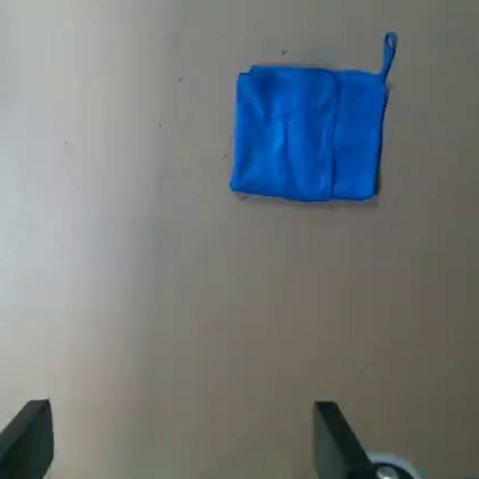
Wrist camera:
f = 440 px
The blue cloth at (308, 122): how far above or below the gripper axis, as the wrist camera sees it? I need it in centimeters.
Answer: up by 15.9 centimetres
Is the blue cloth at (308, 122) to the gripper's left or to its right?
Answer: right
How far does the hand have to reach forward to get level with the blue cloth at (308, 122)? I need it in centimeters.
Answer: approximately 37.0 centimetres
